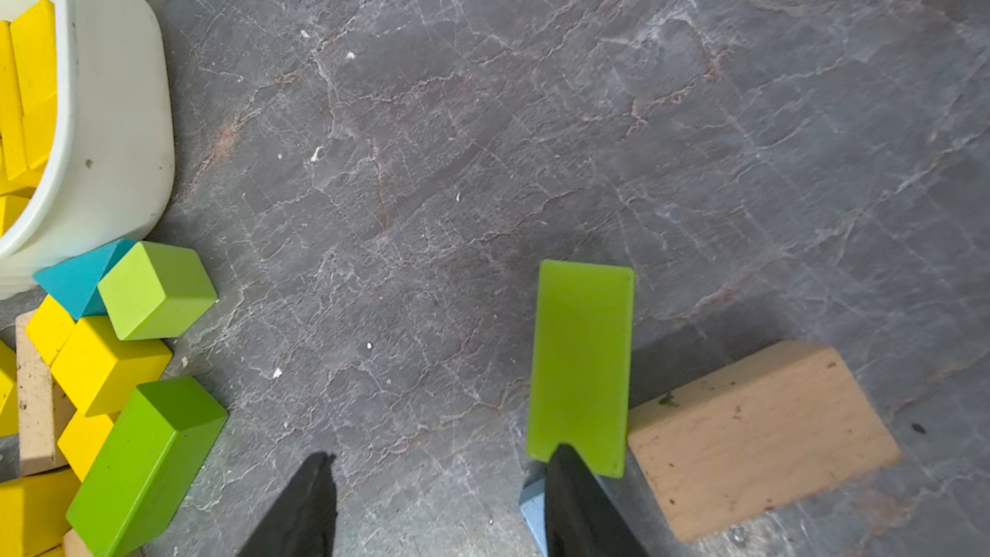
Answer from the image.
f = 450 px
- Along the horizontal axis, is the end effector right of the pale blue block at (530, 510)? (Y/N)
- N
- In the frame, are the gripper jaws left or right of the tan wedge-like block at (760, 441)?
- left
